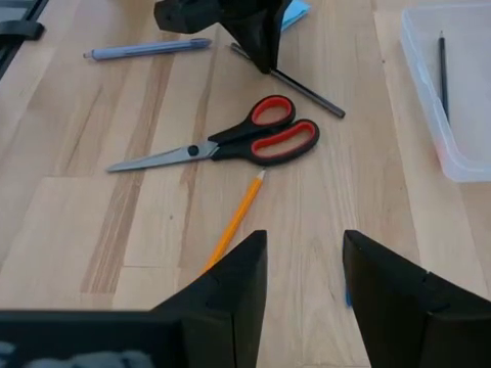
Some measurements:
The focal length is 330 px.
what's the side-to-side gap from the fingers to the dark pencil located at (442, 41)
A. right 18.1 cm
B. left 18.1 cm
A
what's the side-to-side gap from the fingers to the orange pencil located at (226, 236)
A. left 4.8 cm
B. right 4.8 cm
A
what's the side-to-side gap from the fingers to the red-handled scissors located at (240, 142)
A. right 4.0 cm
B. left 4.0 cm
B
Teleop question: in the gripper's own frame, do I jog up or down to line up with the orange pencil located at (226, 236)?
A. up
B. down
B
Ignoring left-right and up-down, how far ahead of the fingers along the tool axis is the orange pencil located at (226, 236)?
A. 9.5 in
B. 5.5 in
B
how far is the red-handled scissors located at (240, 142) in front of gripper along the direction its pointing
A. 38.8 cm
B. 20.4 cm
B
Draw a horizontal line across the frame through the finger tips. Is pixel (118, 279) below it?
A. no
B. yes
B
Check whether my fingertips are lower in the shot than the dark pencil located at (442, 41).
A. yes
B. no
A
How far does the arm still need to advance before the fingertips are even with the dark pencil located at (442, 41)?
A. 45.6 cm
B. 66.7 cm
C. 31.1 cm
C
